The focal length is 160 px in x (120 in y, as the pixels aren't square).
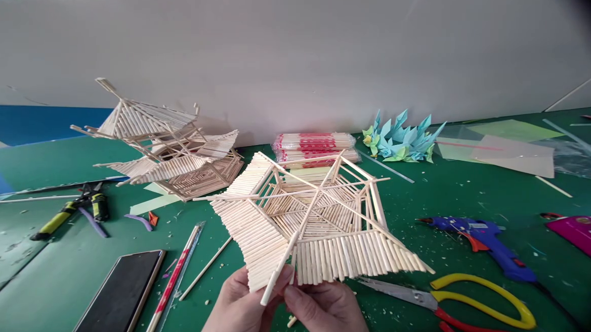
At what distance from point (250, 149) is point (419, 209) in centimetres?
50.1

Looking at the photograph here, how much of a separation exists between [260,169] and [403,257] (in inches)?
9.73

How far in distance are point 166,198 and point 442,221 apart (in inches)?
23.31

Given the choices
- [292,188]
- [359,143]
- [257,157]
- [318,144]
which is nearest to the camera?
[257,157]

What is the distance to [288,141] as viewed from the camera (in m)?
0.46

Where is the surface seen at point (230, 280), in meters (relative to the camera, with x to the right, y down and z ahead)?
(-0.065, 0.152, 0.158)

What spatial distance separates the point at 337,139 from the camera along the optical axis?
0.45 meters

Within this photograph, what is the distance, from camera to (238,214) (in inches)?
8.49

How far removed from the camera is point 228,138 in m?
0.39

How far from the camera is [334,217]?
309mm

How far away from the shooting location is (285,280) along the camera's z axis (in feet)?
0.48

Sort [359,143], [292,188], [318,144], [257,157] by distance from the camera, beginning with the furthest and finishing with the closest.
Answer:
1. [359,143]
2. [318,144]
3. [292,188]
4. [257,157]

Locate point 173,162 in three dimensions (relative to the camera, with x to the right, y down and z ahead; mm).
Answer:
(-243, -9, 328)

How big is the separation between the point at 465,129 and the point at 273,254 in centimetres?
76.3

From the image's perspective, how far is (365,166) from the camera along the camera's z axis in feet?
1.42

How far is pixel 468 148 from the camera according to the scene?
456 mm

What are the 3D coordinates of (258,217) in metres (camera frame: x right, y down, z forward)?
(-0.048, 0.090, 0.207)

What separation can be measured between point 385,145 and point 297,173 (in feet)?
0.88

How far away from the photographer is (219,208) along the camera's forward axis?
226 mm

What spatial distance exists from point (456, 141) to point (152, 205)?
2.886ft

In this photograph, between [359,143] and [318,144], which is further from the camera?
[359,143]
